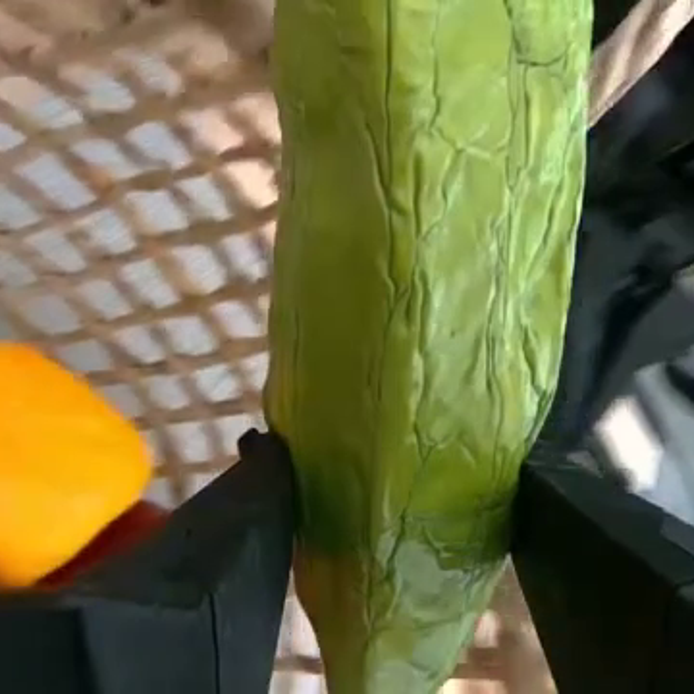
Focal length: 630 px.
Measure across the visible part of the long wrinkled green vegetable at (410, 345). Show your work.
True size ≈ 4.2 cm
Edge pixels: (271, 343), (560, 348)
Size in pixels = sqrt((560 - 271)^2 + (348 - 343)^2) = 289 px
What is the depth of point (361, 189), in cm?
7.6
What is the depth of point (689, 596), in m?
0.057
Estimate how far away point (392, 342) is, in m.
0.079
